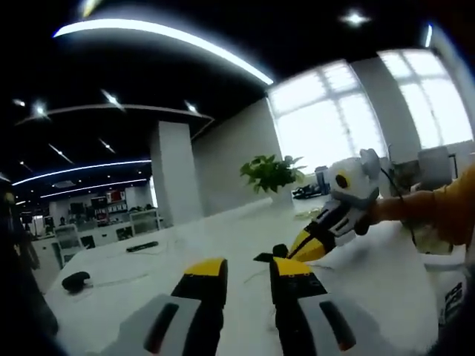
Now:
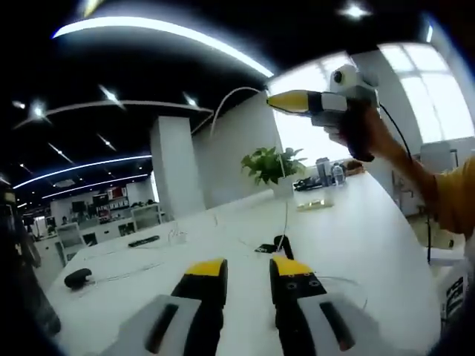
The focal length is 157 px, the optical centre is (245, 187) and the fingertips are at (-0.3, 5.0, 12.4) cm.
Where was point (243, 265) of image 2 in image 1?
[243, 270]
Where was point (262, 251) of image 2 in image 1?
[261, 260]
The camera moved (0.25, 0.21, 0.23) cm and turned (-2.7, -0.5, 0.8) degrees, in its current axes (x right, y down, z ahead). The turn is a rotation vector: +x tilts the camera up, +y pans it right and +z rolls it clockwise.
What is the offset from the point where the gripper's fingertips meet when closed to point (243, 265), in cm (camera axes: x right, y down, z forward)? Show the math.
Match in image 1: (243, 270)
Lens distortion: small
Corrected for the turn = (243, 270) rotated by (2.7, 0.5, -0.8) degrees = (245, 261)
Parallax in y = 261 - 265 = -4 px, too small to triangulate
Estimated depth ≈ 25.7 cm
Right of the camera ≈ -0.3 cm
Down from the camera ≈ 13.9 cm
From the fingertips = (right, down, depth) - fingertips = (-0.3, 13.9, 25.7) - (-0.3, 5.0, 12.4) = (0.0, 8.9, 13.3) cm
Is that point where the fingertips would close? no
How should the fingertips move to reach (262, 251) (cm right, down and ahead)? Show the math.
Match in image 1: (261, 260)
Lens distortion: small
Corrected for the turn = (261, 260) rotated by (2.7, 0.5, -0.8) degrees = (263, 251)
Parallax in x = 263 - 262 = 1 px, too small to triangulate
Estimated depth ≈ 29.8 cm
Right of the camera ≈ 3.4 cm
Down from the camera ≈ 13.0 cm
From the fingertips = (right, down, depth) - fingertips = (3.4, 13.0, 29.8) - (-0.3, 5.0, 12.4) = (3.7, 8.0, 17.4) cm
Is that point where the fingertips would close? no
